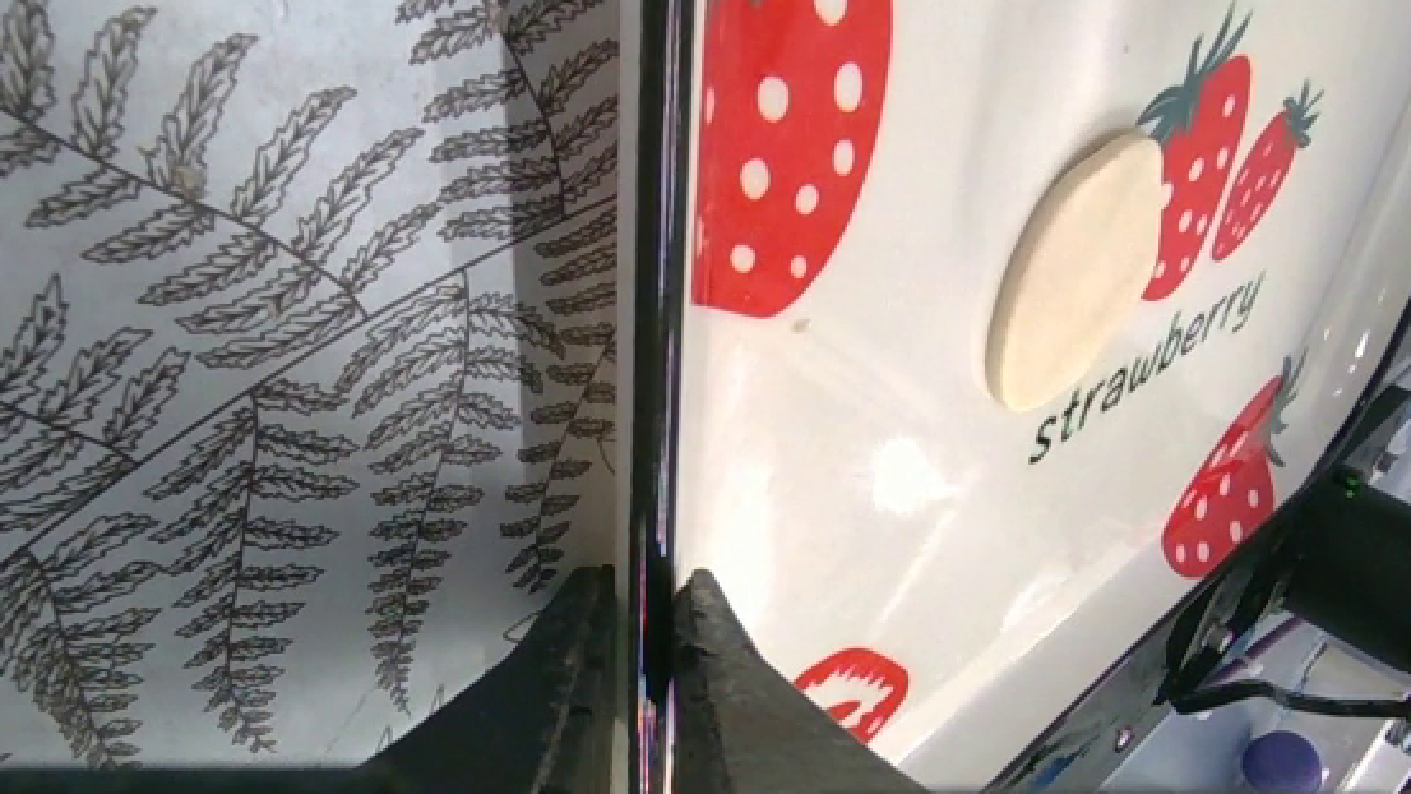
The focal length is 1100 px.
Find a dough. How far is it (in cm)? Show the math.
Position in the image: (1080, 264)
Opposite edges: (1010, 407), (1146, 136)
Span in pixels = sqrt((1146 - 1010)^2 + (407 - 136)^2) = 303 px
True span: about 5.3 cm
Distance = focal length * true span / span in pixels = 1100 * 5.3 / 303 = 19.2 cm
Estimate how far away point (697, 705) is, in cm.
9.5
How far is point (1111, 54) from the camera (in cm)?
17.4
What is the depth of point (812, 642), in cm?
19.9
